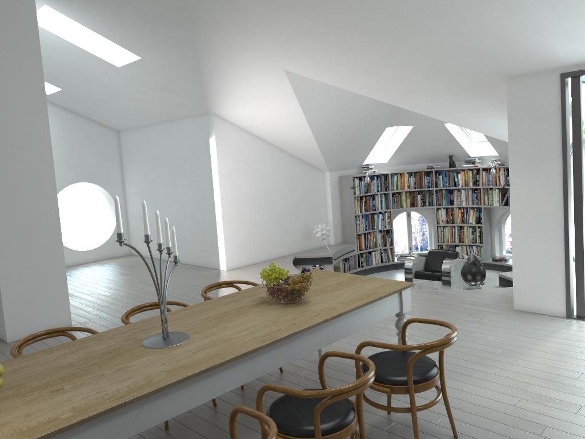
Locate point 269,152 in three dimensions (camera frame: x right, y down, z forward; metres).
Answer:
(-0.41, -0.93, 9.12)

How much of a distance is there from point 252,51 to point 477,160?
5.95 metres

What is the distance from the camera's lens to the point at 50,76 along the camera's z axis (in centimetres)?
824

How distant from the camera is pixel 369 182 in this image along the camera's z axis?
9.81 m

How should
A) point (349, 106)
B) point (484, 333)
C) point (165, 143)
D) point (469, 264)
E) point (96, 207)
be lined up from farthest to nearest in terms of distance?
point (96, 207), point (165, 143), point (349, 106), point (469, 264), point (484, 333)

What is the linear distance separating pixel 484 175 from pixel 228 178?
503 cm

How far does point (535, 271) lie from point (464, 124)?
2180 mm

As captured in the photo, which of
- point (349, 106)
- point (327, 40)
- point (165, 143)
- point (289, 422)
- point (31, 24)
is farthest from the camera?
point (165, 143)

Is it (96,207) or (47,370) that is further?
(96,207)

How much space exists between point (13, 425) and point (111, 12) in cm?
490

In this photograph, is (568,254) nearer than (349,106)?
Yes

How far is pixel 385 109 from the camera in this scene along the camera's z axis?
28.3 ft

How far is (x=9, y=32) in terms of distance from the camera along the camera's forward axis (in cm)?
553

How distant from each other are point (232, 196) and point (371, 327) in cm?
404

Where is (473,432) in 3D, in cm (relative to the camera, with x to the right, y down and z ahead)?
(113, 142, 316)

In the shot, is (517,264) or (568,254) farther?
(517,264)

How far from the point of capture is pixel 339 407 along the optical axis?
2604 mm

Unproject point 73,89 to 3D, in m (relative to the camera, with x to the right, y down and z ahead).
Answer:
(-3.72, -1.95, 8.62)

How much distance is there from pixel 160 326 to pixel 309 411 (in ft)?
3.65

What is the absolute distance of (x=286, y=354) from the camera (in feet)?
9.50

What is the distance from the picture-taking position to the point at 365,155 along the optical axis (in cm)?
1011

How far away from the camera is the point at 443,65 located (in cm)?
527

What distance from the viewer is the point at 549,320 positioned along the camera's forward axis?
503 cm
